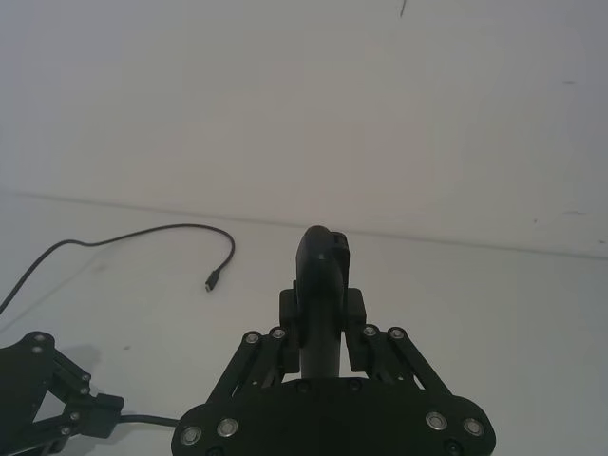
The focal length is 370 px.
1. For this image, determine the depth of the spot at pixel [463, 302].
Approximately 373mm
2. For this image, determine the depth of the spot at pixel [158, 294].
Approximately 367mm
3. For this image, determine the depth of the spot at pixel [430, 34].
Approximately 385mm
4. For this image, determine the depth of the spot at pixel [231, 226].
Approximately 477mm
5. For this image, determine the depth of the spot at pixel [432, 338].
Approximately 334mm
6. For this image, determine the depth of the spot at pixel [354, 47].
Approximately 403mm
